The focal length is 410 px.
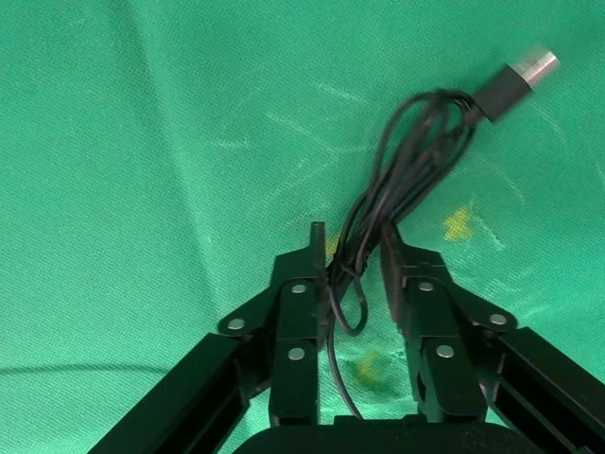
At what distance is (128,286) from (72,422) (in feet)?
0.228

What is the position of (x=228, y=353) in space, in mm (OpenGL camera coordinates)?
(-16, -27, -88)

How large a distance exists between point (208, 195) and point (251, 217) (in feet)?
0.066

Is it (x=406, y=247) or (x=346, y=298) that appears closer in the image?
(x=406, y=247)

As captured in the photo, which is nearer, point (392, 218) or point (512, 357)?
point (512, 357)

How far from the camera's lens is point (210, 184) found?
0.174 metres

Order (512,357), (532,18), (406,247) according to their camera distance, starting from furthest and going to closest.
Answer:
(532,18) > (406,247) > (512,357)

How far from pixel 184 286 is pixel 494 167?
0.142 m

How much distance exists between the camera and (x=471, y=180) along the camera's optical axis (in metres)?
0.172

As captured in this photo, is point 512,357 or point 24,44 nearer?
point 512,357

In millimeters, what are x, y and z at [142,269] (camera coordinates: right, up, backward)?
(-68, -18, -179)

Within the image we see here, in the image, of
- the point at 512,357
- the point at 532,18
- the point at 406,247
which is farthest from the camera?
the point at 532,18

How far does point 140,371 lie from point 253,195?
0.093 meters

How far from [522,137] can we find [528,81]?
0.074ft

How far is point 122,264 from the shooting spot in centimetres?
17.9

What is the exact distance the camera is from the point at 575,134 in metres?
0.169

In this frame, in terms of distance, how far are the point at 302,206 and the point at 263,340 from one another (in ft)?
0.277

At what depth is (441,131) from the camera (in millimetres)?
166

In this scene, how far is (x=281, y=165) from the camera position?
0.172 meters

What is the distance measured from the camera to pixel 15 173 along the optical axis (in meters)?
0.174

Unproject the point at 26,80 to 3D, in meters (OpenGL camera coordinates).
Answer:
(-0.108, 0.058, -0.169)

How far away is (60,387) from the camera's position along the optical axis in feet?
0.615

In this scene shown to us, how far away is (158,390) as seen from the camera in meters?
0.079
